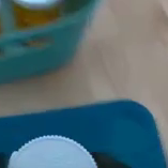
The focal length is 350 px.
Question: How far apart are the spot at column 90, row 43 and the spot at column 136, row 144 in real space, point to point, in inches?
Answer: 4.8 in or so.

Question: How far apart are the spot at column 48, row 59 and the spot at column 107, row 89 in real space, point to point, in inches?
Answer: 2.3 in or so.

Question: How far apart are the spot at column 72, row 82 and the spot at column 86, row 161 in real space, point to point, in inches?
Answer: 8.4 in or so.

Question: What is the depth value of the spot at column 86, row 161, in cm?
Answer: Close to 9.3 cm.

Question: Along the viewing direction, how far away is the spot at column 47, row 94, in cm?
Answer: The depth is 29.6 cm.

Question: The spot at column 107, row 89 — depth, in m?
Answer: Depth: 0.304 m.

